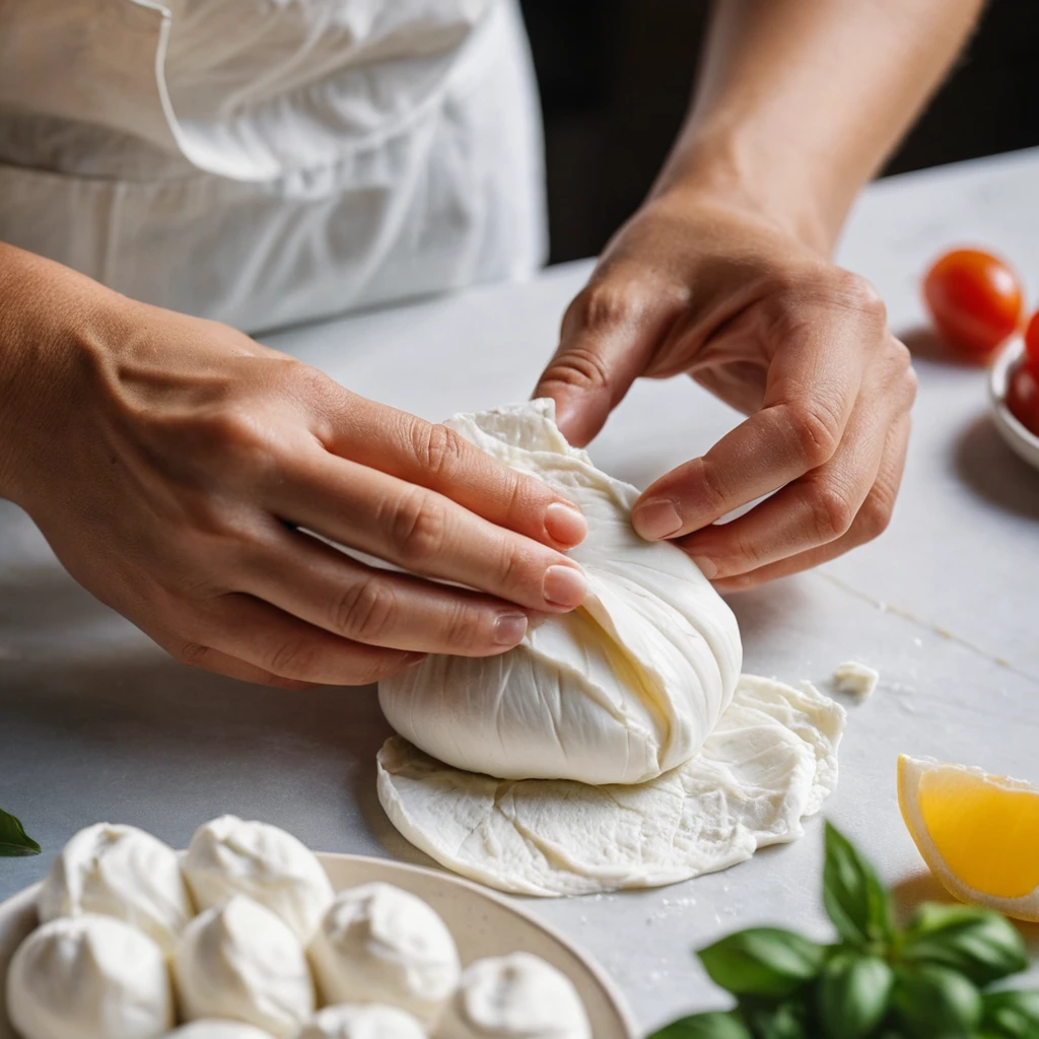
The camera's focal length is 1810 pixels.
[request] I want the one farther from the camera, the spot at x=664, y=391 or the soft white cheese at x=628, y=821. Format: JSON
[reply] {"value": "spot at x=664, y=391"}
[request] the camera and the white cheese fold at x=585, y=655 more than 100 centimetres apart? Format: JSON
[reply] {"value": false}
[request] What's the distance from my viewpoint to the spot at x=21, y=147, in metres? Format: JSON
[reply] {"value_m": 0.630}
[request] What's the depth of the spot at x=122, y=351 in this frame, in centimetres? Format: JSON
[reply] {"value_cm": 51.1}
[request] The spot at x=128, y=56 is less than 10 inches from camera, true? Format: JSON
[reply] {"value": false}
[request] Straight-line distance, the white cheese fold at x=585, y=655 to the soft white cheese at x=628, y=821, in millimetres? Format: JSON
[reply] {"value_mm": 46}
